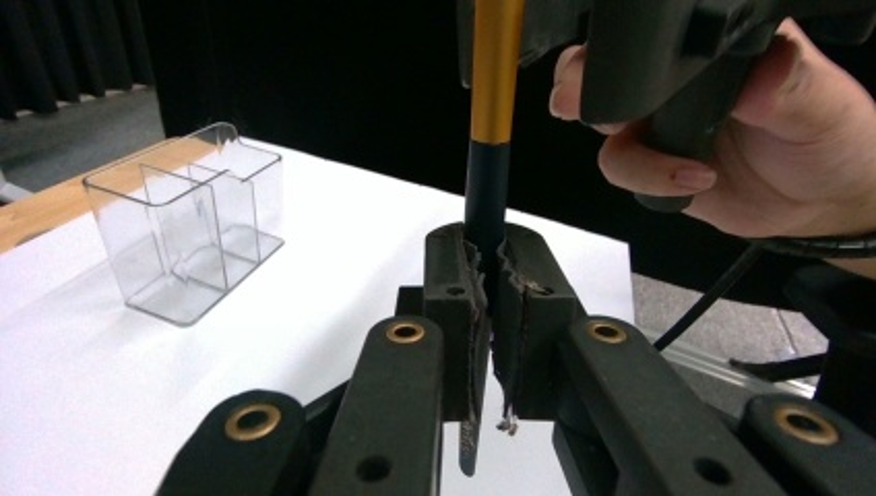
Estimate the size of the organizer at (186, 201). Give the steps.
Actual size ≈ 12.9 cm
Opposite edges: (110, 257), (281, 196)
Size in the image = √((281 − 110)² + (257 − 196)²) = 182 px
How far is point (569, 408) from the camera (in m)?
0.075
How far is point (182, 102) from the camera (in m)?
1.382
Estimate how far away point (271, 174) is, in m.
0.361
